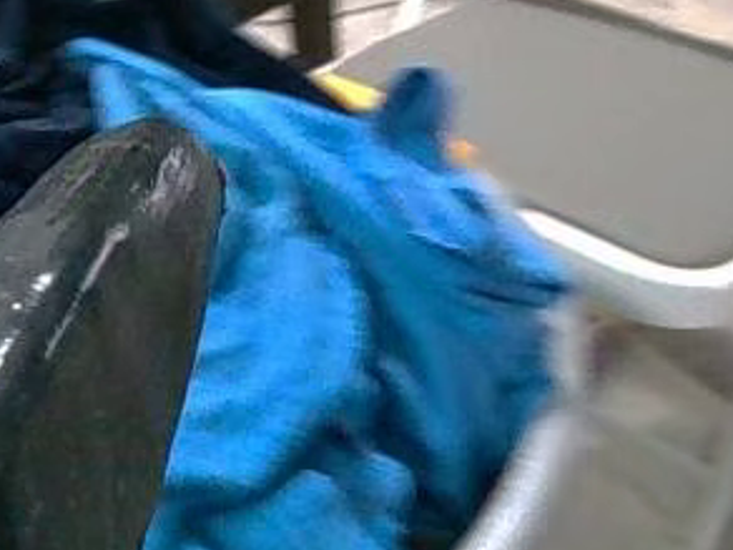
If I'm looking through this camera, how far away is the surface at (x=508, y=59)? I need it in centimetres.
84.1 cm
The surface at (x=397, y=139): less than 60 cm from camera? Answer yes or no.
yes
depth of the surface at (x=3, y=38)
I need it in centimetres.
36.4 cm
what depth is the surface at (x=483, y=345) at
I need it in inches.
12.0 in
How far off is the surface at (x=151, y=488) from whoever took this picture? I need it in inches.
3.5 in
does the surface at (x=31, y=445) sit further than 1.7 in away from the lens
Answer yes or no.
yes
